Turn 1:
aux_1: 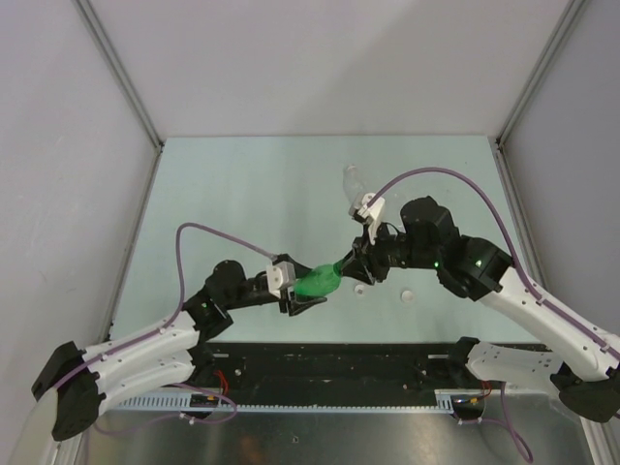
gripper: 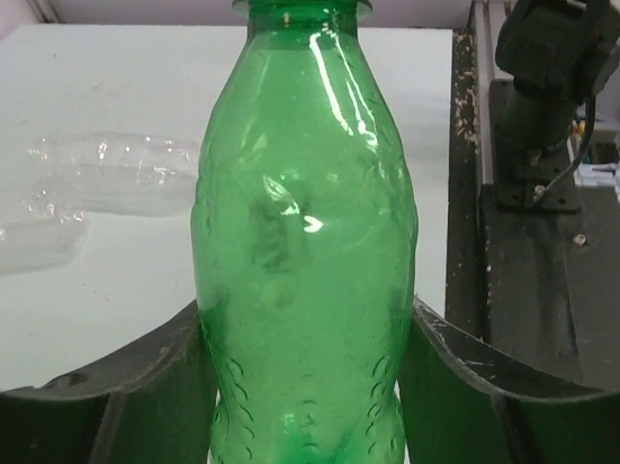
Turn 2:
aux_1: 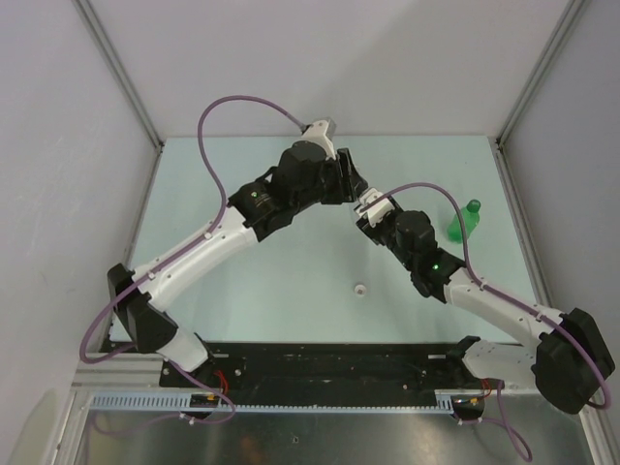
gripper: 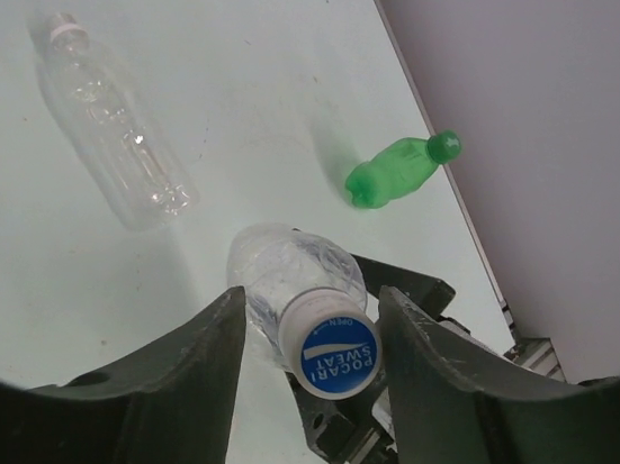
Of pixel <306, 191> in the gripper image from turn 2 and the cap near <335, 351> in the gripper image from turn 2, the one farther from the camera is pixel <306, 191> in the gripper image from turn 2.
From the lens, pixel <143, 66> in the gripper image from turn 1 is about 624 mm away.
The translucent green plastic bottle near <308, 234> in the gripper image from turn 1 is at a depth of 94 mm.
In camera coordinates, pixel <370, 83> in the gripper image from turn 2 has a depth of 644 mm.
